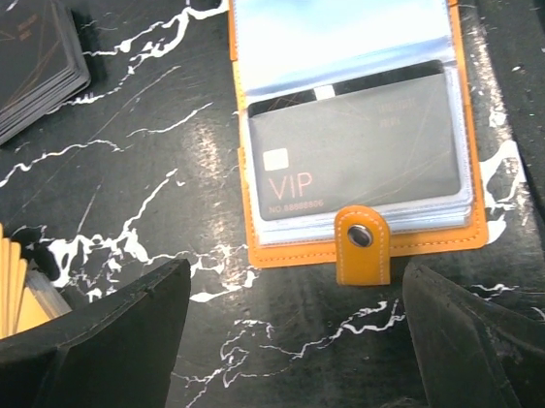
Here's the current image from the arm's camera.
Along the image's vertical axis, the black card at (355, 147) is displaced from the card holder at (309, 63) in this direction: down.
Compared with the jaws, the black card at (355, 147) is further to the right in the image.
